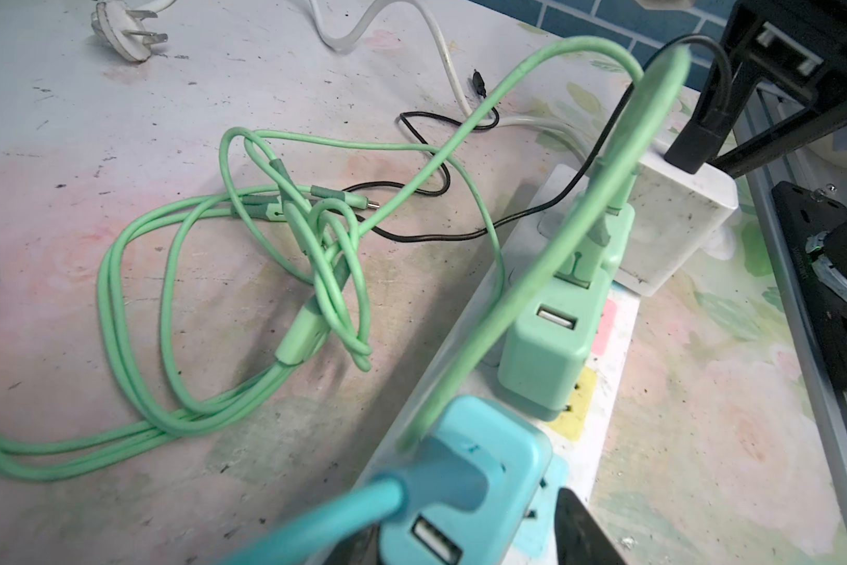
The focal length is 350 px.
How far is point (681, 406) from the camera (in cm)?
19.4
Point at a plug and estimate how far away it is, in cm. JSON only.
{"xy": [117, 23], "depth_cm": 22.7}
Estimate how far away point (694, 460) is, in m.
0.18
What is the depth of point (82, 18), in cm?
25.7
